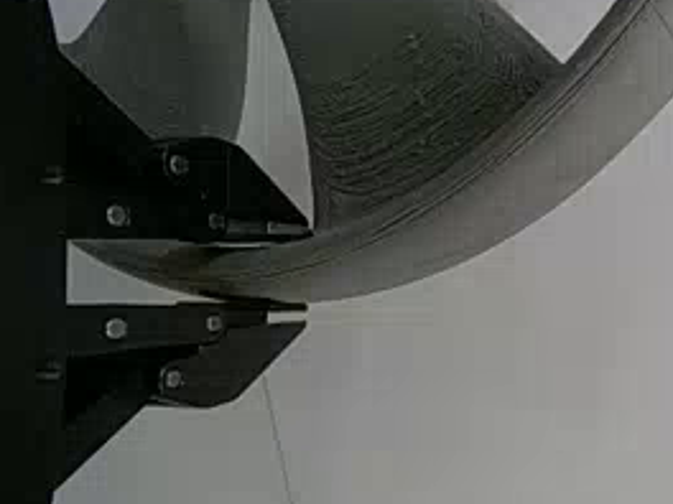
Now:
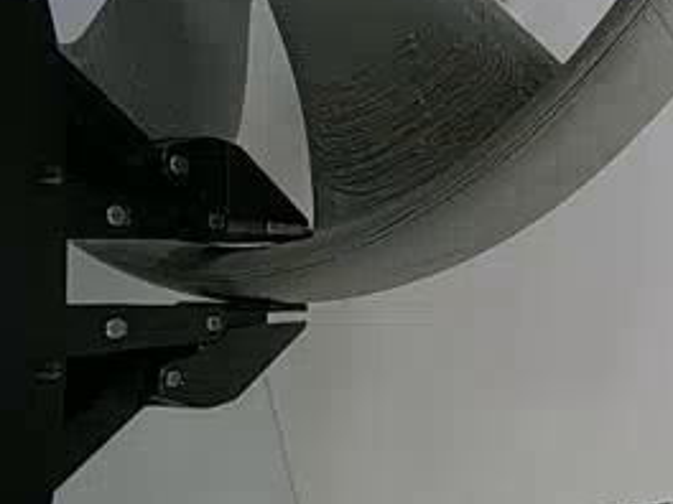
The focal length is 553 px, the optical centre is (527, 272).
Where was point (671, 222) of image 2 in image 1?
out of view
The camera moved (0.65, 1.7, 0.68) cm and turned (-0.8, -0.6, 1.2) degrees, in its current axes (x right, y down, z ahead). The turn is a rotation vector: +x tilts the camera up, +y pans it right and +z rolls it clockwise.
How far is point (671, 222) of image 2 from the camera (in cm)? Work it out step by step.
Match in image 1: out of view, so can't triangulate
Depth by eye ≈ 29.1 cm
